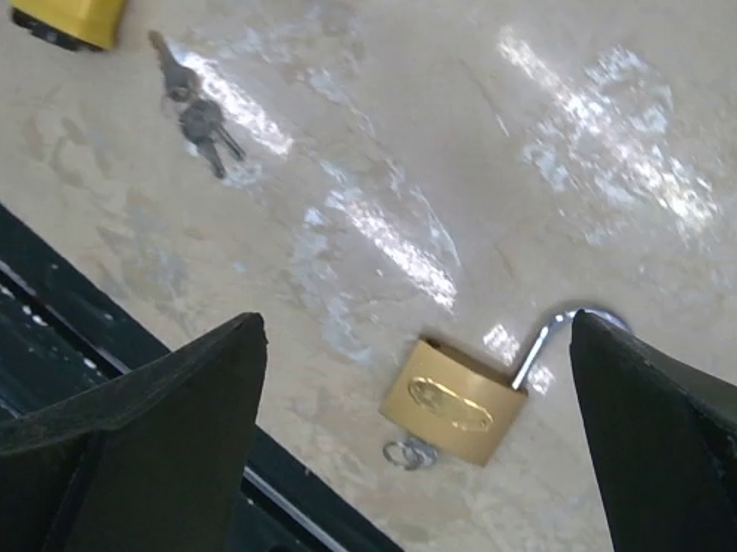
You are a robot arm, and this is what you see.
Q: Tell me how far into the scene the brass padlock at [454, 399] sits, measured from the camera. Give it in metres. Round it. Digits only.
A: 0.31
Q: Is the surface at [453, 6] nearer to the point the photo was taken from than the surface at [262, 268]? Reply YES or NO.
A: YES.
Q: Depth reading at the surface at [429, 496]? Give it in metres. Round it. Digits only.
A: 0.35
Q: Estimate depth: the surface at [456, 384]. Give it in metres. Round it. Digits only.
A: 0.31
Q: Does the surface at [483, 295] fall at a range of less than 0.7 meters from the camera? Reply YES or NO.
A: YES.
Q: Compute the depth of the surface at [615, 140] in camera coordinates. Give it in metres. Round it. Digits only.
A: 0.28
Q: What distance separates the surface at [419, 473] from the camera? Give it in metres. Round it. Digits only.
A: 0.35
